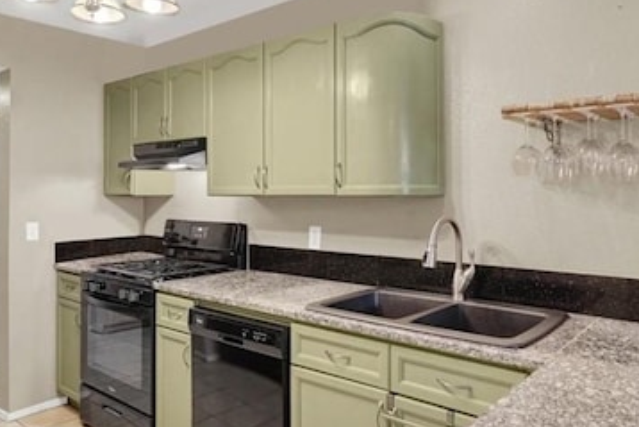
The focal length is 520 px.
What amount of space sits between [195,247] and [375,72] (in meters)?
1.71

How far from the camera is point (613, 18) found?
6.09ft

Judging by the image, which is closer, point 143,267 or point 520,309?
point 520,309

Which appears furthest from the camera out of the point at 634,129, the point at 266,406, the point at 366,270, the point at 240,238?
the point at 240,238

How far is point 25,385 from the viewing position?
334 centimetres

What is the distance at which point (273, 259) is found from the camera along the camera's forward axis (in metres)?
2.99

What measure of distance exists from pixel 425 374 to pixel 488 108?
1128 millimetres

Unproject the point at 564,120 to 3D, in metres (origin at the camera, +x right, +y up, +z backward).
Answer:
(0.91, 0.35, -1.91)

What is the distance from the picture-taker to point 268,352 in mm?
2127

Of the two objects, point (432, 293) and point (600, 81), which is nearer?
point (600, 81)

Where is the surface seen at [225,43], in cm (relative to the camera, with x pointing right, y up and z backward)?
(-59, 108, -327)

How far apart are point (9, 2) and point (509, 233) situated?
119 inches

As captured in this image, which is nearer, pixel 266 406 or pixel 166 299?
pixel 266 406

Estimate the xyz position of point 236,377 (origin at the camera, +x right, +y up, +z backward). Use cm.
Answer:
(-35, -69, -227)

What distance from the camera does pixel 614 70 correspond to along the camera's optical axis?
73.0 inches

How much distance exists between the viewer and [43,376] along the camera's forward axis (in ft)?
11.3

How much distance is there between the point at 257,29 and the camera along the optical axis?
308 centimetres

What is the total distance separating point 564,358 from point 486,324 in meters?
0.63

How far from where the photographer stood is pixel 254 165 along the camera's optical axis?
268 cm

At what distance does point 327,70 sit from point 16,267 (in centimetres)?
231

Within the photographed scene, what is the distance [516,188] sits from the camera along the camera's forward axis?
2112 mm

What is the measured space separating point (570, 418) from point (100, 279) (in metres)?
2.58

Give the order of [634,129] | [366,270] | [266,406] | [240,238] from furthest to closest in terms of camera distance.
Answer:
[240,238] > [366,270] > [266,406] > [634,129]
